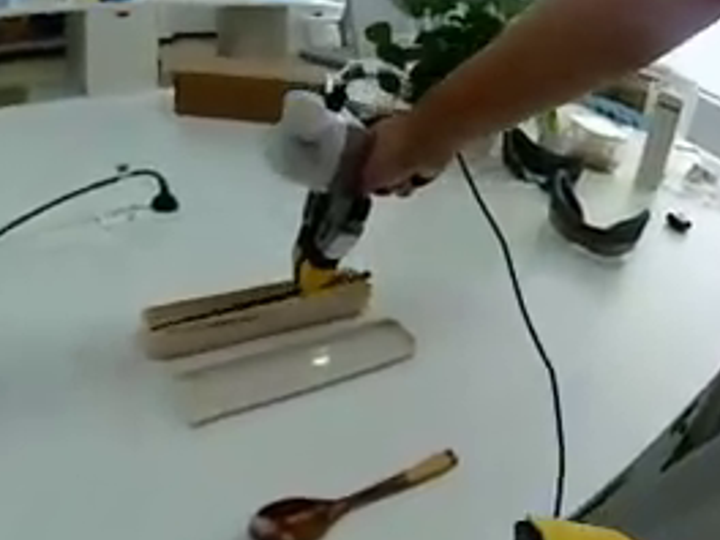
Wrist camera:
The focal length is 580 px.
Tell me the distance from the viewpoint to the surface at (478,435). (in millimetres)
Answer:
Approximately 486 millimeters.
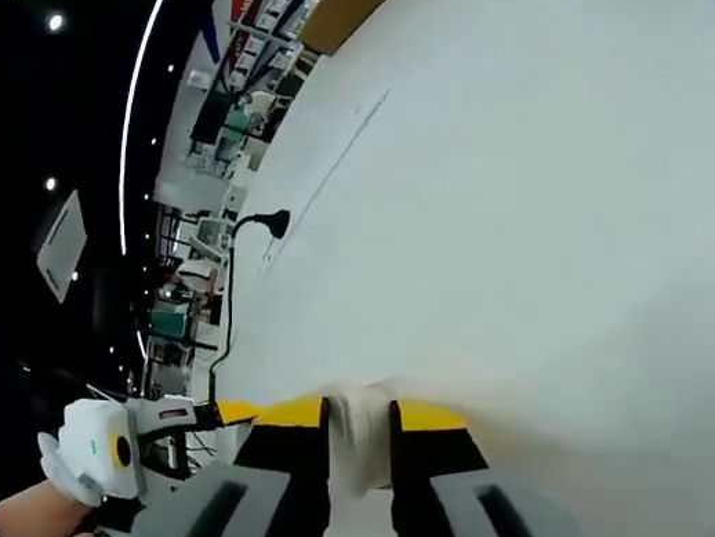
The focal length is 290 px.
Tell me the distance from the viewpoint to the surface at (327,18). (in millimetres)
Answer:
Approximately 408 millimeters.
